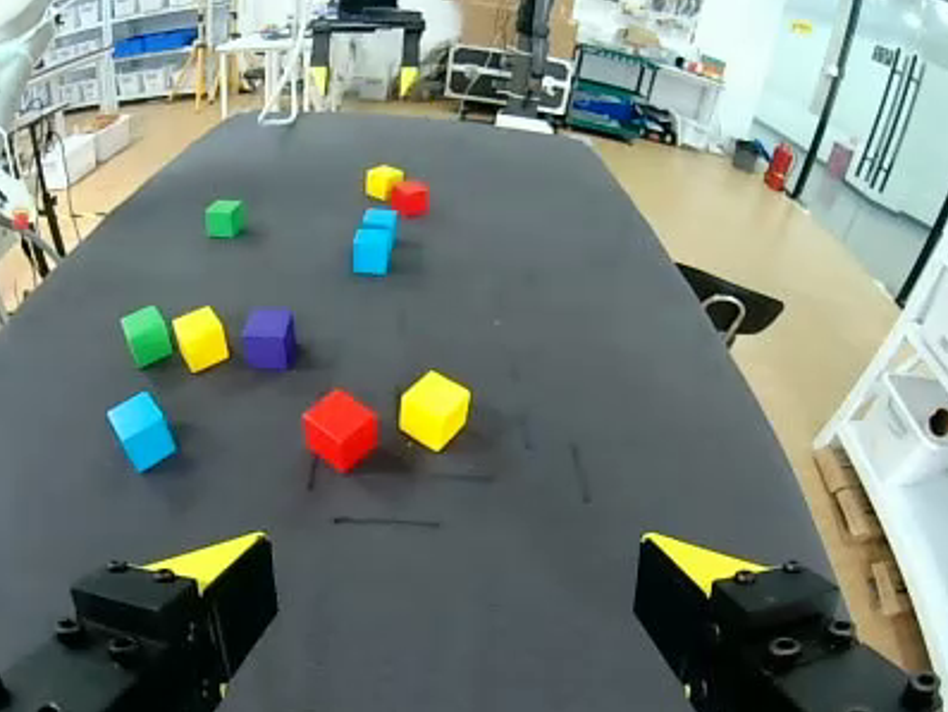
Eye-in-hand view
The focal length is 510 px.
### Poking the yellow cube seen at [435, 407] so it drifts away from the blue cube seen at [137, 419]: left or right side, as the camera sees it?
Left

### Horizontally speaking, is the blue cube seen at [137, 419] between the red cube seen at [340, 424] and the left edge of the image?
Yes

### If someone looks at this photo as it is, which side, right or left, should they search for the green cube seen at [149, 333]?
Left

